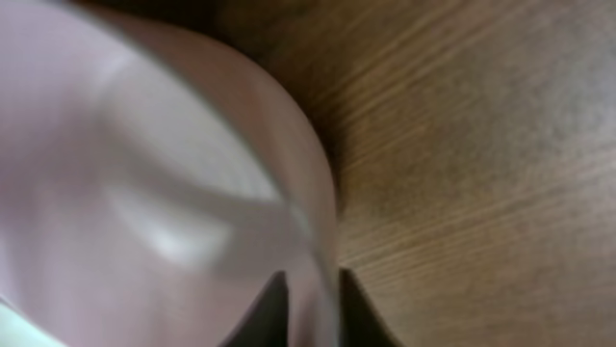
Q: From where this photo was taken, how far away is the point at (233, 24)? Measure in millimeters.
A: approximately 87 mm
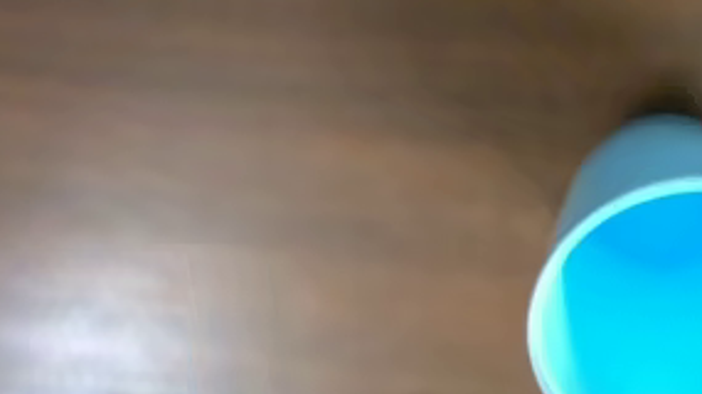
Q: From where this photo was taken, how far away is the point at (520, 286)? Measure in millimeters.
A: approximately 283 mm
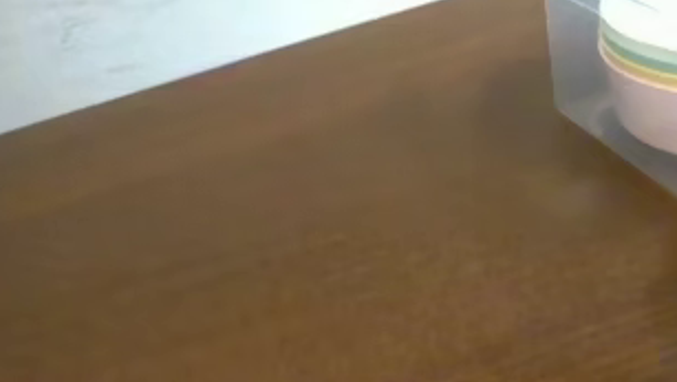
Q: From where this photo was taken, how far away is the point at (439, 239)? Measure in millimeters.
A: approximately 380 mm
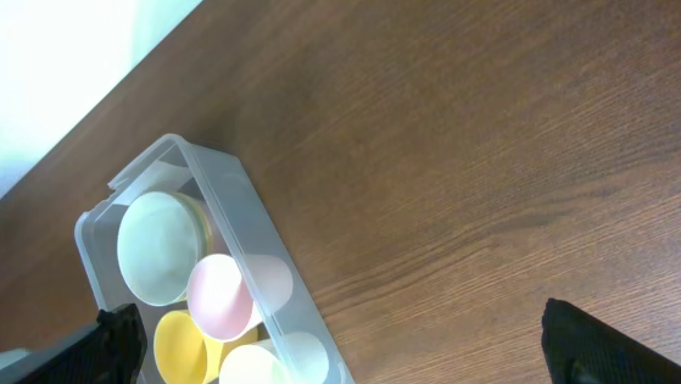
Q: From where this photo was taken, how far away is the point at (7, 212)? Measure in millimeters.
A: approximately 683 mm
